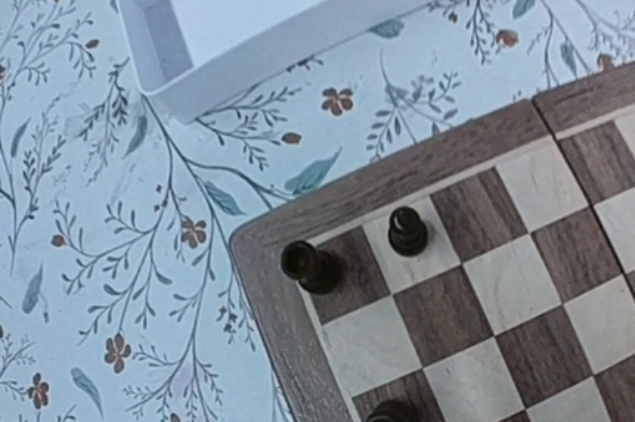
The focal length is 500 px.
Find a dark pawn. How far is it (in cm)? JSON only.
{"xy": [318, 270], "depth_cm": 17.5}
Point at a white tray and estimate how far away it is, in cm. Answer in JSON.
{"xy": [235, 5], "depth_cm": 25.4}
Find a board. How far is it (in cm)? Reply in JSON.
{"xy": [589, 347], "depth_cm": 18.1}
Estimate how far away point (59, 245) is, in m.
0.24
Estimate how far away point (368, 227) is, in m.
0.20
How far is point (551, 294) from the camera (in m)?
0.19
